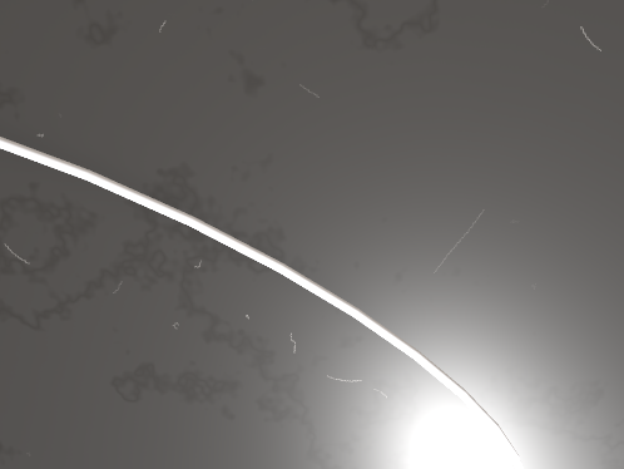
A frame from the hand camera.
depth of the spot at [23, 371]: 8 in
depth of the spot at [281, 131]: 7 in
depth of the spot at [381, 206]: 7 in
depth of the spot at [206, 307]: 7 in
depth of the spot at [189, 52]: 7 in
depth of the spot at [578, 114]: 7 in
